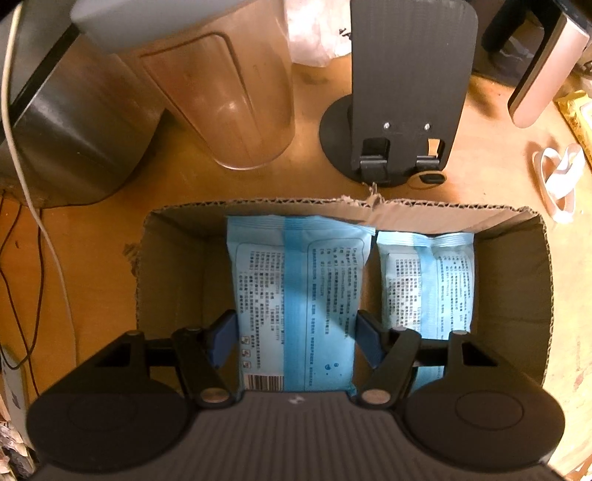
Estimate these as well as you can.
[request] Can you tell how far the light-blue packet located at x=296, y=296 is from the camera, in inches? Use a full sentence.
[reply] The light-blue packet located at x=296, y=296 sits 5.1 inches from the camera.
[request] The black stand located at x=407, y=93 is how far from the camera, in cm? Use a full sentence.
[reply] The estimated depth of the black stand located at x=407, y=93 from the camera is 11.4 centimeters.
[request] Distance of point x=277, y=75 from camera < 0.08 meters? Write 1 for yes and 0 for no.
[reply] 0
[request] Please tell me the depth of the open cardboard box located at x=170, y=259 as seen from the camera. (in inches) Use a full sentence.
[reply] From where the picture was taken, the open cardboard box located at x=170, y=259 is about 6.0 inches away.
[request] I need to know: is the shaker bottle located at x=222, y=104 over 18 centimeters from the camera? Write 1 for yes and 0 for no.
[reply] 0
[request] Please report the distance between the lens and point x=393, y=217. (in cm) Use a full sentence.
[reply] The range from the camera to point x=393, y=217 is 14.2 centimeters.
